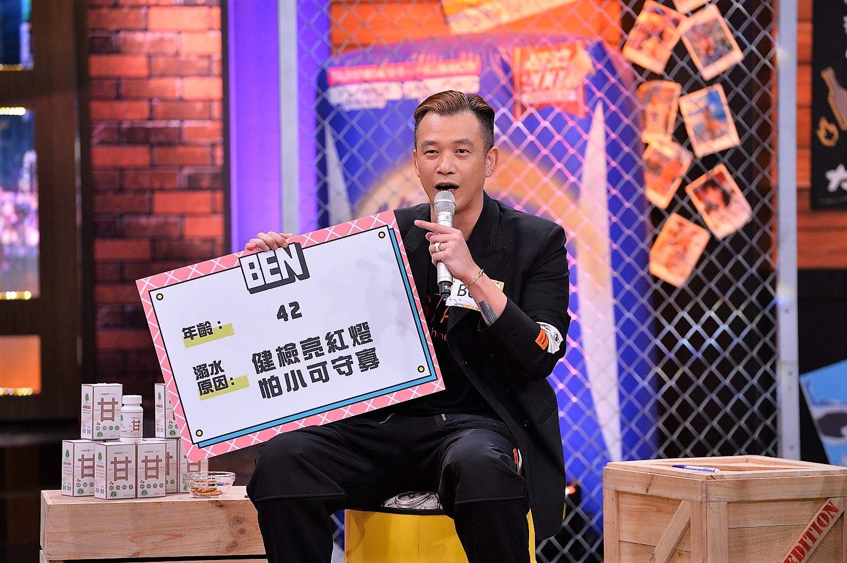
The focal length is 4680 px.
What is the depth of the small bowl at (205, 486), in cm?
1022.6
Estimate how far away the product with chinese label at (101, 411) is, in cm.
1037.3
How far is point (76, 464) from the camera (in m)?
10.28
